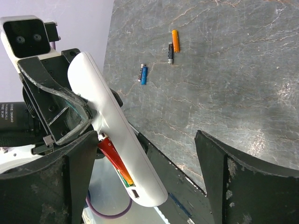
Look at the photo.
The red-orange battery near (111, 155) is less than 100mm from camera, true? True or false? False
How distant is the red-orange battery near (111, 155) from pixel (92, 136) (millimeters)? 25
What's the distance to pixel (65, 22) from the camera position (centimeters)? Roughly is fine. 57
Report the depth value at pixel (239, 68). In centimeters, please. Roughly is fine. 26
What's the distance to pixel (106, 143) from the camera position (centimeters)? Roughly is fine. 15
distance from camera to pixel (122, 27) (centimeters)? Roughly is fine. 52
